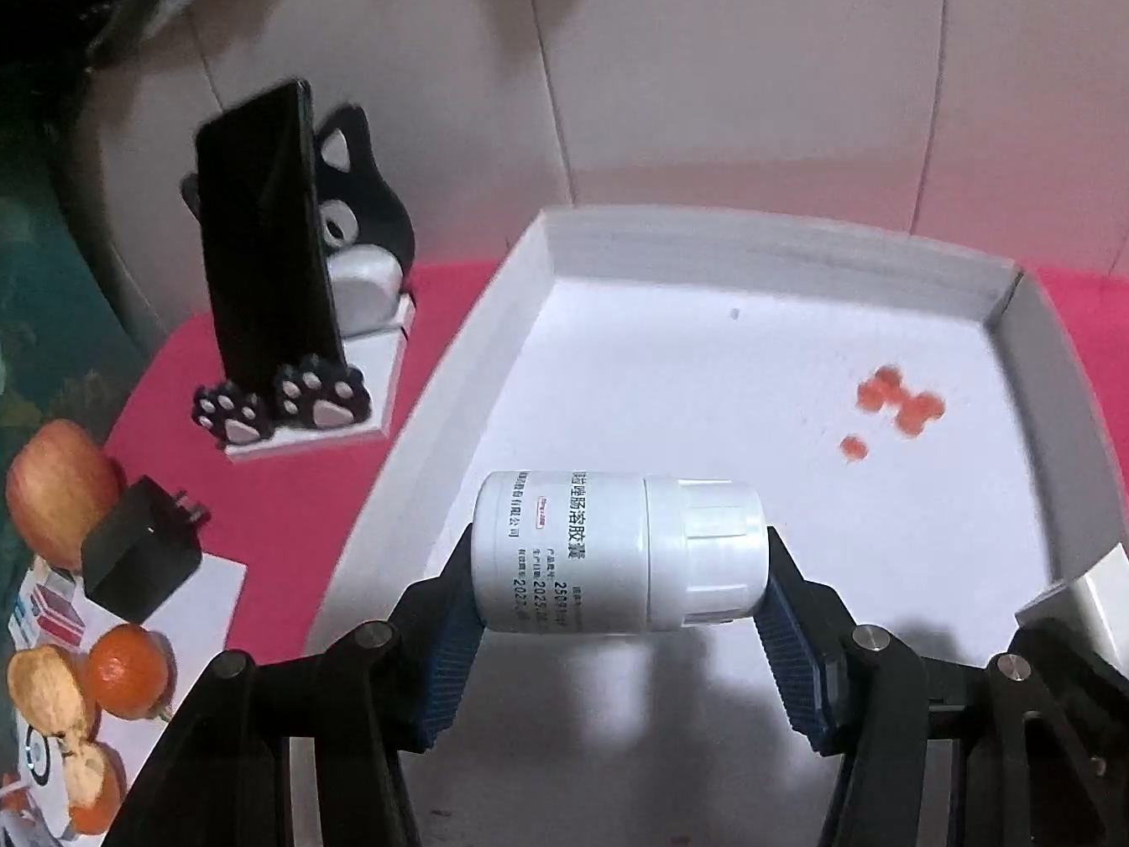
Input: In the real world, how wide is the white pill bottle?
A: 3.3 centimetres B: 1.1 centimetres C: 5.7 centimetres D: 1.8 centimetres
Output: A: 3.3 centimetres
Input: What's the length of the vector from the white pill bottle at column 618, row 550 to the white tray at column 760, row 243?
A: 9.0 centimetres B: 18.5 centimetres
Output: B: 18.5 centimetres
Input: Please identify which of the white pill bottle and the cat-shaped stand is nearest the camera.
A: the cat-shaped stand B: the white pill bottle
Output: B: the white pill bottle
